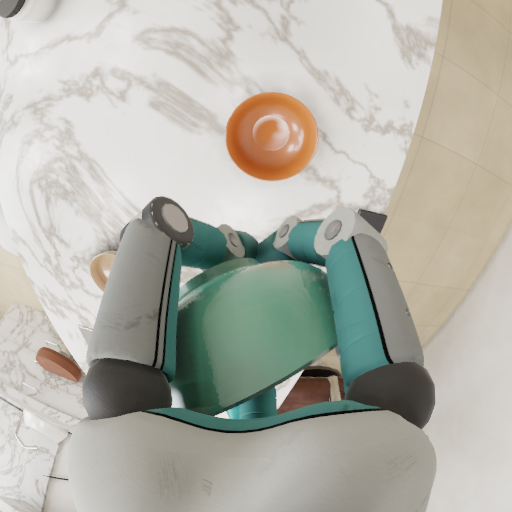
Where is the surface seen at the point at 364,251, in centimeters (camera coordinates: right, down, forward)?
(2.8, -0.1, 6.2)

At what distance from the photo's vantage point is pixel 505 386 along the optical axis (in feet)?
3.31

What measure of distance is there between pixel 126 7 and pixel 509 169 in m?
1.97

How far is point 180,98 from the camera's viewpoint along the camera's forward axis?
0.31m

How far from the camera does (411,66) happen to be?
26.1cm

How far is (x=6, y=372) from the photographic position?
1.29 meters

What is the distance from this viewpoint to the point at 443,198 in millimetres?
1172

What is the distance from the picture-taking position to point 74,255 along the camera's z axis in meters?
0.48

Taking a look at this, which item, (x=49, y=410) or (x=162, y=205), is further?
(x=49, y=410)

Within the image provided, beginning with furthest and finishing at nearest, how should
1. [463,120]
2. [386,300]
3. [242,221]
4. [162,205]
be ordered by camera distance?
1. [463,120]
2. [242,221]
3. [162,205]
4. [386,300]

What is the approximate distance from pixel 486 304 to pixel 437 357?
2.329 ft

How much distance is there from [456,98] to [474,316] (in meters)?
1.61

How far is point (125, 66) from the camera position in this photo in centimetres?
27.4

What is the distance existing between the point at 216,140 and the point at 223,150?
0.02m

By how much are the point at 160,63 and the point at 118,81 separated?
0.07 metres

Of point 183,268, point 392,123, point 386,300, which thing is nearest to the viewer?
point 386,300

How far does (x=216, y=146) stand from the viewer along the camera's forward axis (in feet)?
1.17

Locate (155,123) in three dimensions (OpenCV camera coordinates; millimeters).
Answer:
(-151, -199, 332)

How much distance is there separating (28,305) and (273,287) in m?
3.00

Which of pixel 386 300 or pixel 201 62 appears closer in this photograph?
pixel 386 300

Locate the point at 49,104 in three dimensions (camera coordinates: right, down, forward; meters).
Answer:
(-0.360, -0.264, 0.291)

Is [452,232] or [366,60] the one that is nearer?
[366,60]

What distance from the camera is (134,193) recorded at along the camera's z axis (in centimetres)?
40.1
